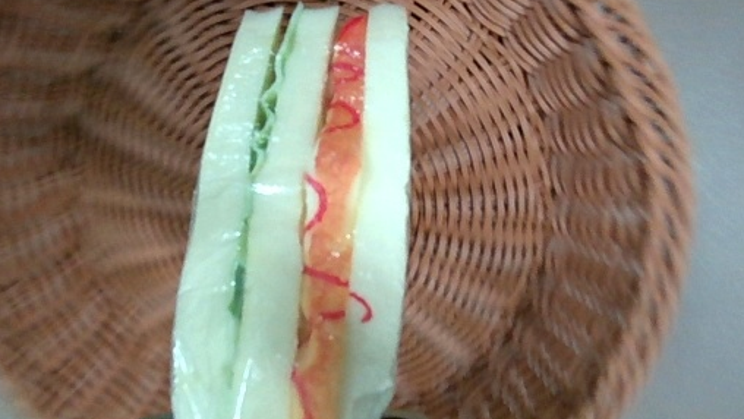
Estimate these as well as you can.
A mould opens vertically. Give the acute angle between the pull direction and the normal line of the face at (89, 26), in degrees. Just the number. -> 52
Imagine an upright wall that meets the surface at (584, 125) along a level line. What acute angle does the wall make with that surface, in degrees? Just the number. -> 25
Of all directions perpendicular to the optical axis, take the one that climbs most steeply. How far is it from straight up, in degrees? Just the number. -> 72
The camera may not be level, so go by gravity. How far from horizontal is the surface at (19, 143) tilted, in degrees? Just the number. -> 57
